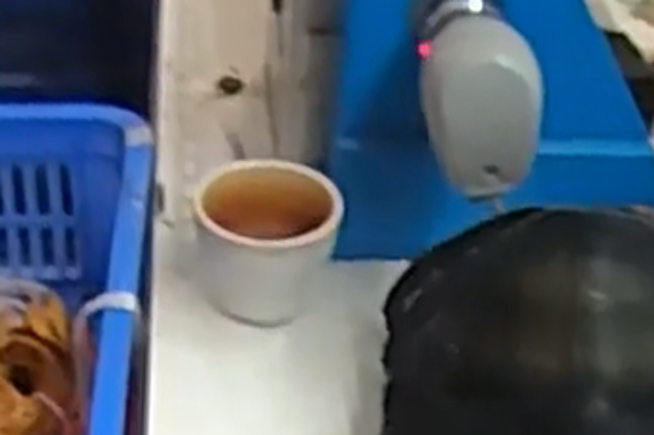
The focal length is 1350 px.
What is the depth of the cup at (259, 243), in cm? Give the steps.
Endpoints: (268, 160), (268, 327)
Real span ≈ 9.6 cm
Span in the image = 327 - 160 = 167 px
Distance from the camera = focal length · real span / span in the image = 1350 · 9.6 / 167 = 77.6 cm
